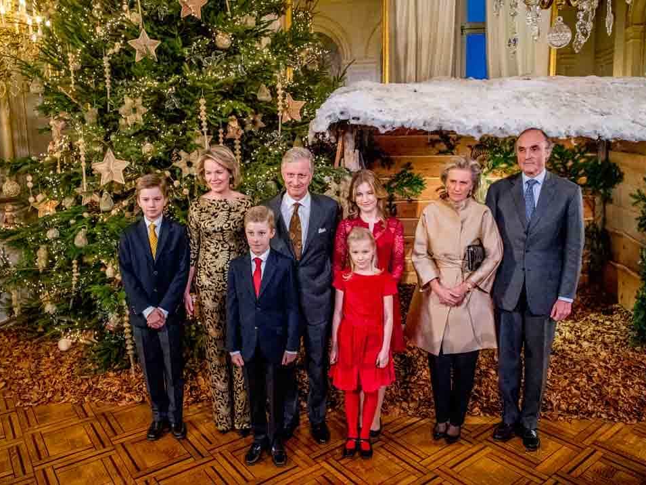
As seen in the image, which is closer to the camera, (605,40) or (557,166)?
(557,166)

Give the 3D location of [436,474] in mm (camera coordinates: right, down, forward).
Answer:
(651, 1328, 3000)

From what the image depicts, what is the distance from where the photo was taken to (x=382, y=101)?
4.09 meters

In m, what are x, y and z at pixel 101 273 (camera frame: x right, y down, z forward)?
(-1.74, 0.25, 4.06)

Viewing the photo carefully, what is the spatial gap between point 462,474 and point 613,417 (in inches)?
55.6

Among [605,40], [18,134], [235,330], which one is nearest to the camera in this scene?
[235,330]

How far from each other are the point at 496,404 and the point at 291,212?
84.0 inches

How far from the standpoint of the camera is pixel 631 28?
9.24 metres

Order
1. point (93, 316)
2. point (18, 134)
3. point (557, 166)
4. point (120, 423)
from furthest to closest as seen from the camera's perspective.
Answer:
1. point (557, 166)
2. point (18, 134)
3. point (93, 316)
4. point (120, 423)

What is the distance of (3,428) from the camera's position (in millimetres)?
3594

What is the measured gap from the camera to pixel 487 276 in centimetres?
301

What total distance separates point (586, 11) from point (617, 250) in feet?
11.1

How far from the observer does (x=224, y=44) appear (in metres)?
3.84

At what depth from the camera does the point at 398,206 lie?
22.2 ft

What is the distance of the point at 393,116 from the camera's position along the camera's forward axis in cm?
395

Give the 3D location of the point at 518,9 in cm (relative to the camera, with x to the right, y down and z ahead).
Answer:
(258, -308, 693)

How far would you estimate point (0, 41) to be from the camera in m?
4.90

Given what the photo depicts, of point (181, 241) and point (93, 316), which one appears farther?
point (93, 316)

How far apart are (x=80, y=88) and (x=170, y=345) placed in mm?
2169

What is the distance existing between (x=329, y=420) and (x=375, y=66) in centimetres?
883

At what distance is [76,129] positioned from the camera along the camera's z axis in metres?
3.92

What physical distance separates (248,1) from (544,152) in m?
2.49
